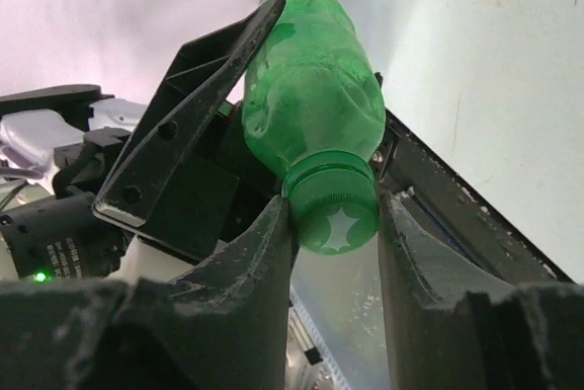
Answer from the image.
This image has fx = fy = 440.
- Turn the image a quarter turn anticlockwise: which of the green cap at 339,226 or the green bottle at 311,101 is then nearer the left-hand edge?
- The green bottle
- If the photo were flipped upside down, which of the green cap at 339,226 or the green bottle at 311,101 would end up nearer the bottom edge?
- The green bottle
